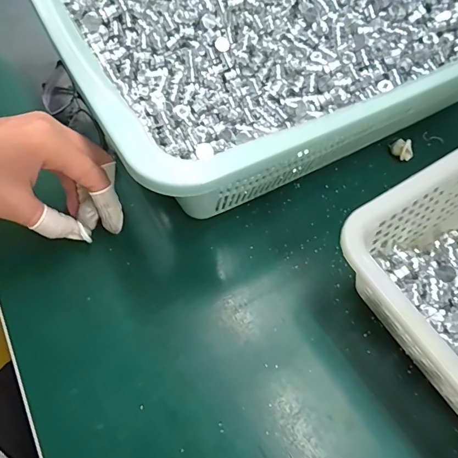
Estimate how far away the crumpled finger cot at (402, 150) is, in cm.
37.6
